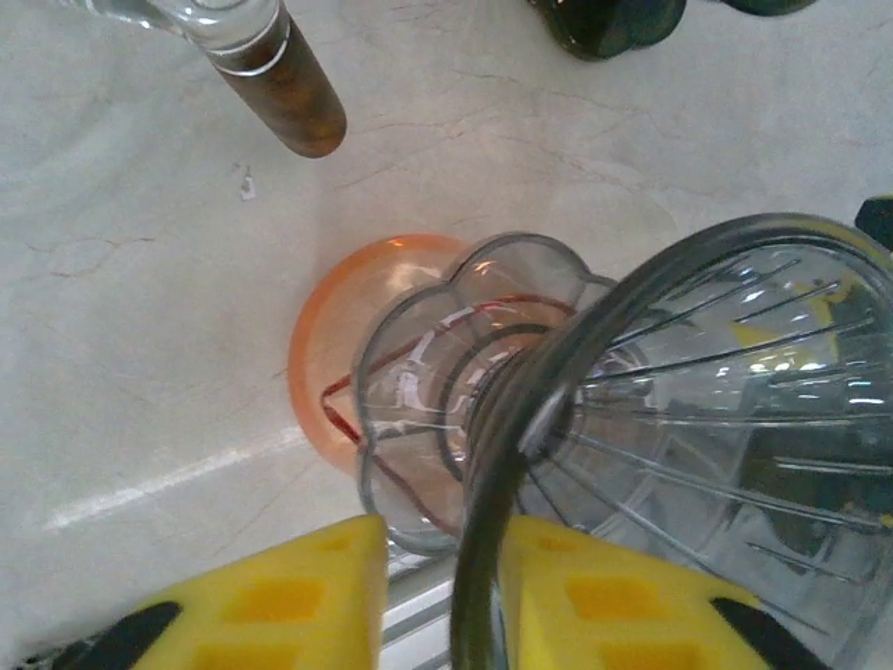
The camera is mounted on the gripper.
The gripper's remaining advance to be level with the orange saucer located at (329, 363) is 12.6 centimetres.
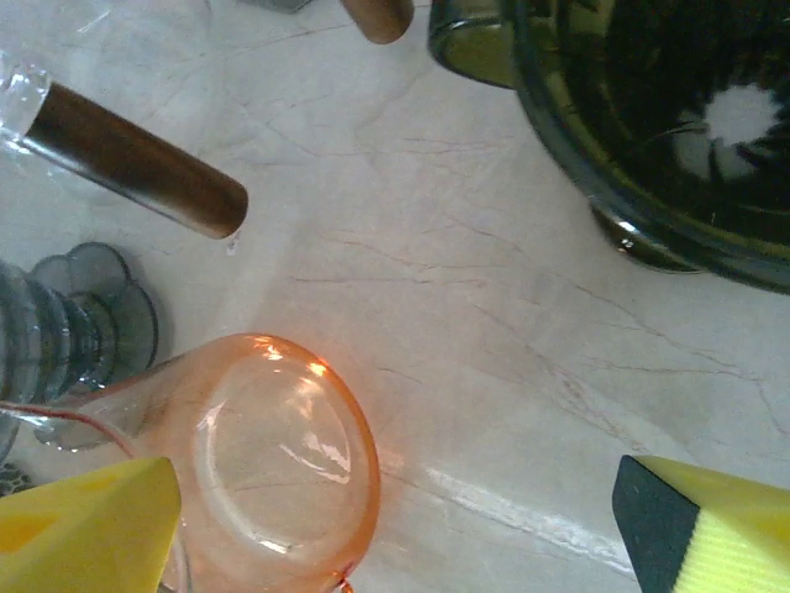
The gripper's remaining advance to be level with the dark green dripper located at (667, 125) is 7.5 centimetres.
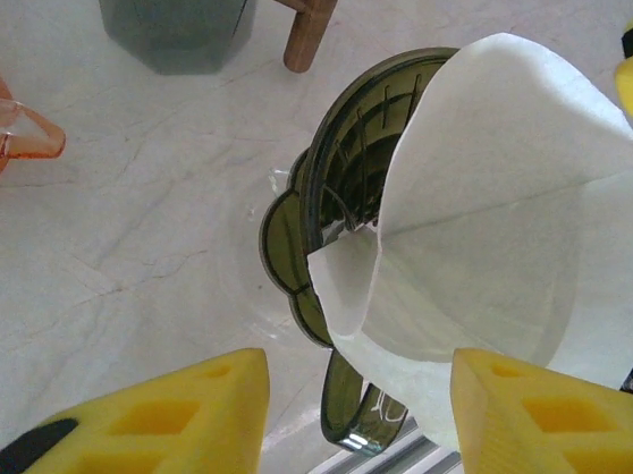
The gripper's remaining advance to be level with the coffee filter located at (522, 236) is 5.6 centimetres.
